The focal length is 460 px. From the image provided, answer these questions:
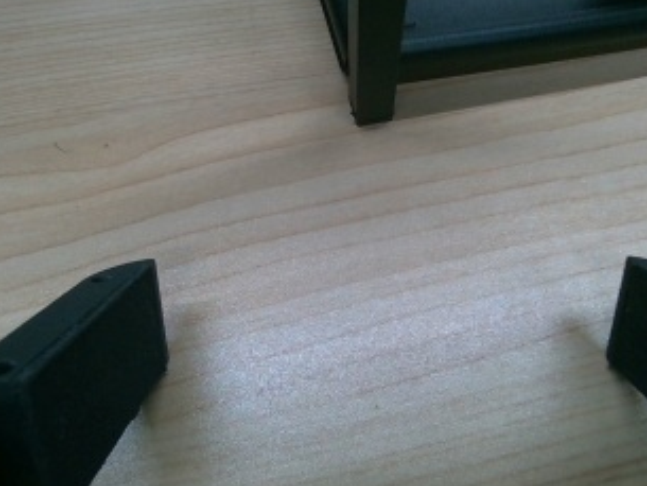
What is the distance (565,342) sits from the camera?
0.251 feet

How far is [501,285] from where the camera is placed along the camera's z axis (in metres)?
0.08

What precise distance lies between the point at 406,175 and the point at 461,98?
2.4cm

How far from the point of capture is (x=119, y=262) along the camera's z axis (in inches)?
3.35

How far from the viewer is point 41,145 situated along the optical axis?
0.10 metres

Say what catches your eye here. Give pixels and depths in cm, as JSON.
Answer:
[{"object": "black rack", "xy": [376, 58], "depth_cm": 8.1}]

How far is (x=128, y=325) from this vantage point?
0.199 feet

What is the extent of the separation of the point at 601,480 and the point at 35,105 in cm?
12.9

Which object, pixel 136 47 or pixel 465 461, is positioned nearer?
pixel 465 461

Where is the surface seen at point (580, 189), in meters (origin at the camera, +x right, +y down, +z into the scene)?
(0.051, -0.011, 0.090)

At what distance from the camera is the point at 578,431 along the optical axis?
0.07m

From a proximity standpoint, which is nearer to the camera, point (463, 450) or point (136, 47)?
point (463, 450)

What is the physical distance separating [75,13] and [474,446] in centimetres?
13.1

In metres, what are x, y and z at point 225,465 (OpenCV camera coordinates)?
(-0.015, 0.034, 0.070)

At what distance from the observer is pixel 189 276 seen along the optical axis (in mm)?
84

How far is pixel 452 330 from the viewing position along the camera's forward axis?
0.08 meters

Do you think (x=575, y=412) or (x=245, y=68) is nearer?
(x=575, y=412)

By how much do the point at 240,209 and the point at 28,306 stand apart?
0.134 ft
